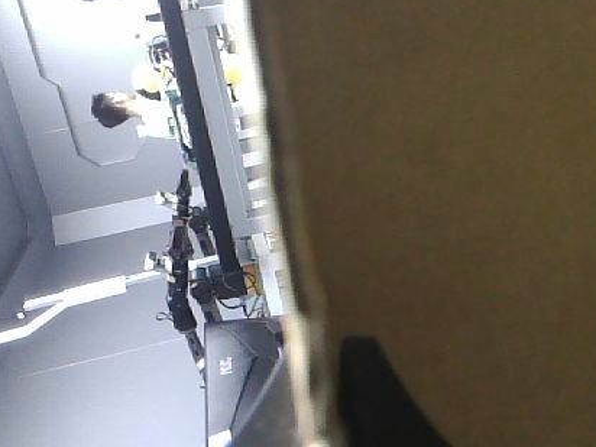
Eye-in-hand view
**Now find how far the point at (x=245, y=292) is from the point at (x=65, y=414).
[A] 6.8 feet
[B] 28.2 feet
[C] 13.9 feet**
A

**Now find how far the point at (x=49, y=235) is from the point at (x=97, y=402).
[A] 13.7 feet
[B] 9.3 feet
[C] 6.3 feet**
C

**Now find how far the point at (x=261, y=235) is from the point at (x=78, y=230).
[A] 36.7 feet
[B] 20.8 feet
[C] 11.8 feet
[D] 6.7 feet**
C

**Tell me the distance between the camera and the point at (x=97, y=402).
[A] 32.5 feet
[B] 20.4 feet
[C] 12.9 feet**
C

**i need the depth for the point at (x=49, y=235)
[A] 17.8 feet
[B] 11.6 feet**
A

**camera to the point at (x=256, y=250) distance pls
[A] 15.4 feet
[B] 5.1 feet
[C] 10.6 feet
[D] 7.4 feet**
D

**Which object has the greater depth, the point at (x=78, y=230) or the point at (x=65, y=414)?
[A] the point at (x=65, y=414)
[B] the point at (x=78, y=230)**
B

